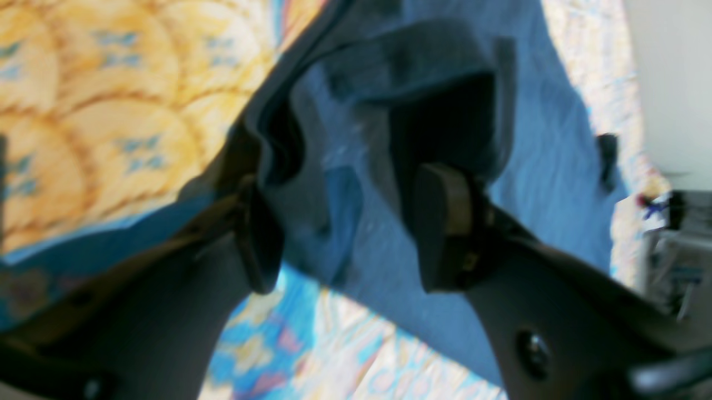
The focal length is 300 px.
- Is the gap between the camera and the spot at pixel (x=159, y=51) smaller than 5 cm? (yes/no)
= No.
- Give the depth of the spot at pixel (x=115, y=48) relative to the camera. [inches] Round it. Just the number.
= 3
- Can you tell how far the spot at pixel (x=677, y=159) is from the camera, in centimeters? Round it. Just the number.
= 74
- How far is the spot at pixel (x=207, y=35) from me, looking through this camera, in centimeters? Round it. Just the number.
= 10
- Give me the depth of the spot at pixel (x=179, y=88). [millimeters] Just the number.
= 93
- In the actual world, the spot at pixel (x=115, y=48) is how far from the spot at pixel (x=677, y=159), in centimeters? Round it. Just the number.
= 108
